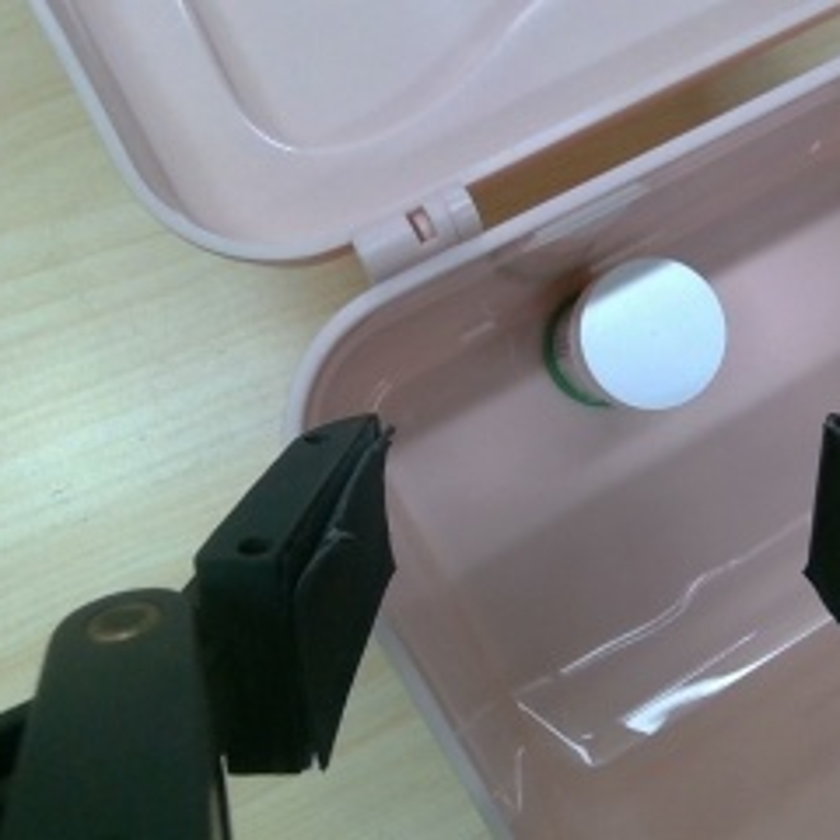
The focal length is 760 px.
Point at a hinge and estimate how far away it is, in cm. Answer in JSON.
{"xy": [421, 222], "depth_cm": 11.7}
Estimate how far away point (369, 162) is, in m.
0.14
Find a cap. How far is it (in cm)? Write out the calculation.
Location: (645, 330)
Opposite edges: (637, 260), (637, 407)
Size in pixels = 407 - 260 = 147 px
Physical size: about 3.8 cm
Depth = focal length * physical size / size in pixels = 760 * 3.8 / 147 = 19.6 cm
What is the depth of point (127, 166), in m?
0.12
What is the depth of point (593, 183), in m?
0.12
